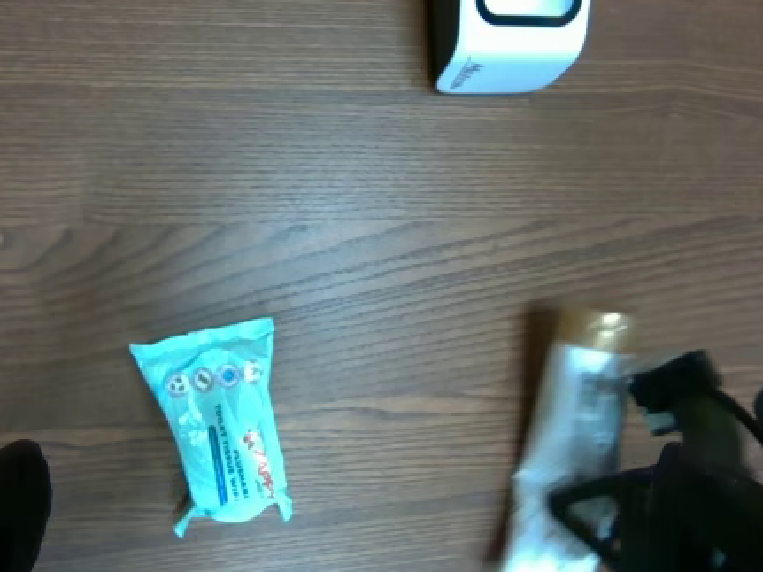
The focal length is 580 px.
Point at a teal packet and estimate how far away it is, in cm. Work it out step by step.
Position in the image: (206, 367)
Edges: (201, 332), (239, 521)
Span in pixels = √((239 − 201)² + (521 − 332)²) = 193 px
Physical span ≈ 11.7 cm
Distance = focal length × physical span ÷ span in pixels = 580 × 11.7 ÷ 193 = 35.2 cm
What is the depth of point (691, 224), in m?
0.453
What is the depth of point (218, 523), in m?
0.368
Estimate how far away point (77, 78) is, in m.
0.360
